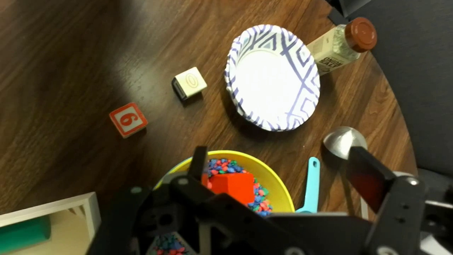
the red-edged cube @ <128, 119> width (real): 0.031 m
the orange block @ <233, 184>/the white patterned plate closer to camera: The orange block
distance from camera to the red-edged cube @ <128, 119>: 0.287 m
